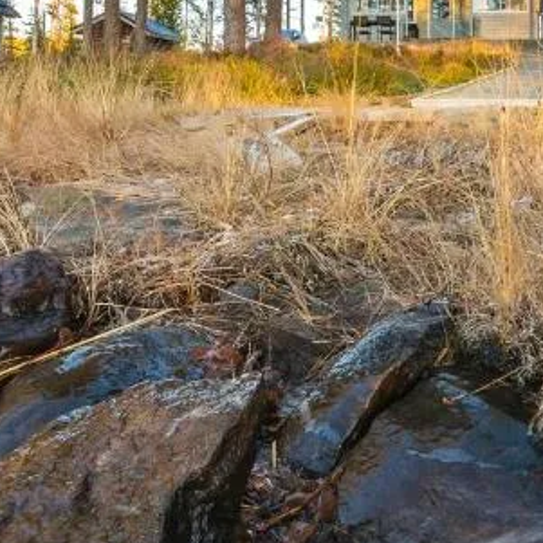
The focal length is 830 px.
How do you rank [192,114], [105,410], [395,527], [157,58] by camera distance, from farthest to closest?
[157,58], [192,114], [105,410], [395,527]

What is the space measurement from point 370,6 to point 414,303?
2914 cm

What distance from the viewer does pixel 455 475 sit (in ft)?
7.14

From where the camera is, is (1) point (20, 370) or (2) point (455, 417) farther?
(1) point (20, 370)

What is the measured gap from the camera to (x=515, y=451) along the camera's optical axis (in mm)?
2223

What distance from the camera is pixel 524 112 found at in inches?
192

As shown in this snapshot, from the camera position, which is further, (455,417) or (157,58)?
(157,58)

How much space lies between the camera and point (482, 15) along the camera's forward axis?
2958 centimetres

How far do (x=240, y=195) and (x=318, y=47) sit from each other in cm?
1612

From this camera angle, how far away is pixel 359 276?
3.71m

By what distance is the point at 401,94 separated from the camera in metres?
11.6

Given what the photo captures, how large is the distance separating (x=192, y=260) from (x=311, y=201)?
912 mm

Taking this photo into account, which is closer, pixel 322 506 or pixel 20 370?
pixel 322 506

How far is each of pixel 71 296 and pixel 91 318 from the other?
0.14m

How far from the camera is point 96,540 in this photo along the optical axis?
6.85 ft

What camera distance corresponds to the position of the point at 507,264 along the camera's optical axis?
2.75 m

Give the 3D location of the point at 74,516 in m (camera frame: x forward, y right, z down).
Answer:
(2.15, -0.48, 0.60)

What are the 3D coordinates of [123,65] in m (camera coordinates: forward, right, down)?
(9.98, -1.76, -2.46)

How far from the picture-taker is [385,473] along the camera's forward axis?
2236mm

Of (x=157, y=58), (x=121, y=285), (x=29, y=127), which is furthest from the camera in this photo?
(x=157, y=58)

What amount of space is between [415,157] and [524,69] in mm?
1226

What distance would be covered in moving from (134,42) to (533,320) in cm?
1617

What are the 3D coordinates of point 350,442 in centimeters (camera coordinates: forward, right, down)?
(240, 23, 48)
